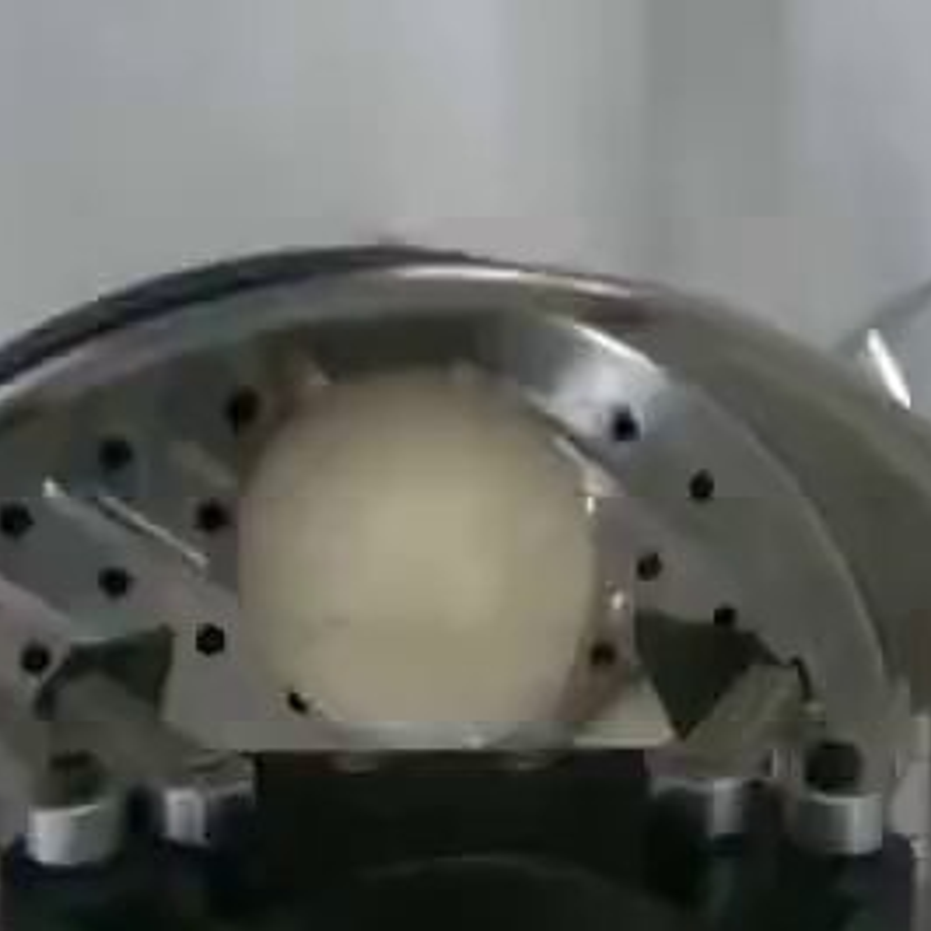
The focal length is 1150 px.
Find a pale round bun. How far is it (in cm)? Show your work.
Position in the image: (414, 523)
Endpoints: (239, 558), (593, 558)
Apparent size = 593 − 239 = 354 px
Physical size ≈ 7.0 cm
Distance from the camera = focal length × physical size ÷ apparent size = 1150 × 7.0 ÷ 354 = 22.7 cm
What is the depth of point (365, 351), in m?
0.246
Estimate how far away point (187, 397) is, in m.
0.239
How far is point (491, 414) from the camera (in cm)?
22.6
